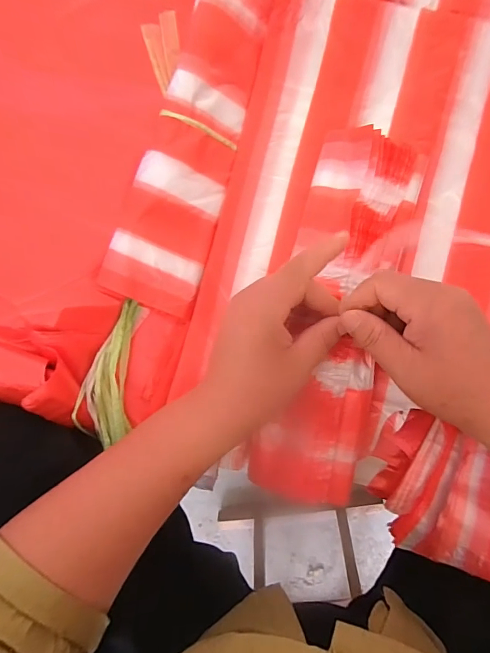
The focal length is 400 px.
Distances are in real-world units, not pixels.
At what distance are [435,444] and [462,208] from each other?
209mm

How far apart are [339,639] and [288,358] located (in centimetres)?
20.5

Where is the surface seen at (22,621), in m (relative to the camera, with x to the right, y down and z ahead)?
(-0.133, 0.178, 0.246)

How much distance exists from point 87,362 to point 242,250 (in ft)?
0.58

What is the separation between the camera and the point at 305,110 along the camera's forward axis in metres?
0.35

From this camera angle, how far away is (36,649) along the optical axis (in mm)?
247

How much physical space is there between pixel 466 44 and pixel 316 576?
0.85 m

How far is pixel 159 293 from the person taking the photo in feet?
1.16

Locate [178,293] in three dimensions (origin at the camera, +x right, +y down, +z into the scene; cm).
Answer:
(-5.8, -2.9, 35.5)

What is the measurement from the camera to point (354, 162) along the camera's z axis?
1.010 feet

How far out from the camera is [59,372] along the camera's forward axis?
0.35 meters

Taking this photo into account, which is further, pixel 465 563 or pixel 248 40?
pixel 248 40

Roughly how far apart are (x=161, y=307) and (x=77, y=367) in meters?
0.10

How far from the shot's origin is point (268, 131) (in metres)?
0.35

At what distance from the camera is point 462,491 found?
0.32 meters

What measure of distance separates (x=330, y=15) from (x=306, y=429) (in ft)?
1.15

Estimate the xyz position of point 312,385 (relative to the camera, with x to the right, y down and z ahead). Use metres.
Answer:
(0.054, 0.047, 0.311)

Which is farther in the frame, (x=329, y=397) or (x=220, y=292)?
(x=220, y=292)

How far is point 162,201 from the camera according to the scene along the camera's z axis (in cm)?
34.7

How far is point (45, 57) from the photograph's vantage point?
0.38 meters

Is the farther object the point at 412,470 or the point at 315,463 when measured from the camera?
the point at 412,470
